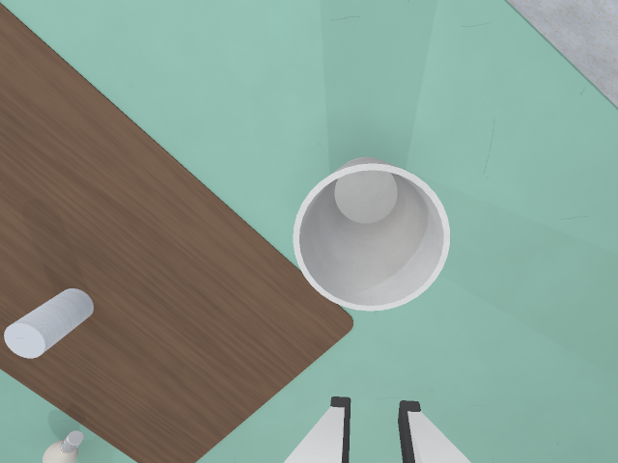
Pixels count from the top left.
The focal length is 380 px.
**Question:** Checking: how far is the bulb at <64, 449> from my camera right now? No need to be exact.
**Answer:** Roughly 367 millimetres.

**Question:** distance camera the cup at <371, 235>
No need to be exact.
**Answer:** About 263 millimetres.

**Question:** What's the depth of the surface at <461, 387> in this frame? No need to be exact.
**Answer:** Its depth is about 324 millimetres.

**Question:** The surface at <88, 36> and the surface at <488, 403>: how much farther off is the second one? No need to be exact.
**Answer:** About 56 millimetres.

